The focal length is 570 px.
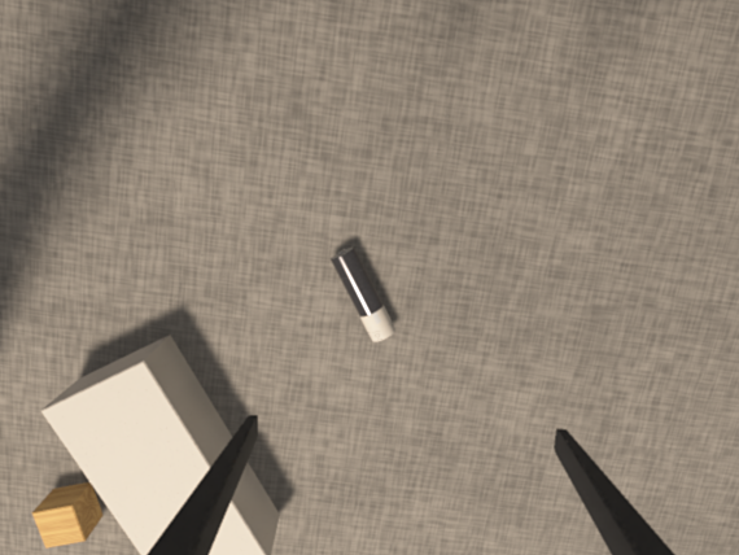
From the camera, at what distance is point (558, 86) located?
367 millimetres

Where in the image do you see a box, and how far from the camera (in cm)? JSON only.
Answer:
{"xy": [160, 454], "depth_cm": 36.9}

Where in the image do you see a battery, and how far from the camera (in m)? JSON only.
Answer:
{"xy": [363, 295], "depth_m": 0.379}

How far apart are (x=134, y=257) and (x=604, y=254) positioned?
325mm

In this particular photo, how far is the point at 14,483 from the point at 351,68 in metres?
0.394

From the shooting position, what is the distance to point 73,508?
40.2 centimetres

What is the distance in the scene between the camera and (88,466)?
370 millimetres

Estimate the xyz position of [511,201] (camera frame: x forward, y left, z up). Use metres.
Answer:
(0.384, -0.096, 0.051)

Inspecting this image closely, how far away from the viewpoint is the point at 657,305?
1.320 ft

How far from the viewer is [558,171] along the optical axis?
38.0 centimetres

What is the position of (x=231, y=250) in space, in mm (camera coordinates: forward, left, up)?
(390, 95, 18)

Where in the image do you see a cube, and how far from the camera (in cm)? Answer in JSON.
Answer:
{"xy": [68, 515], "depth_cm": 40.2}

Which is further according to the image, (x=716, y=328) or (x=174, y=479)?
(x=716, y=328)

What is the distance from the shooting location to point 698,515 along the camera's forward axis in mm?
443

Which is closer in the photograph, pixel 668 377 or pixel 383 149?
pixel 383 149

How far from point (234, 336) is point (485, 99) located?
0.236 m

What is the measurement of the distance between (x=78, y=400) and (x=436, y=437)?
248 millimetres

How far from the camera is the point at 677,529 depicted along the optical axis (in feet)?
1.462

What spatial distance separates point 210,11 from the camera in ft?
1.164
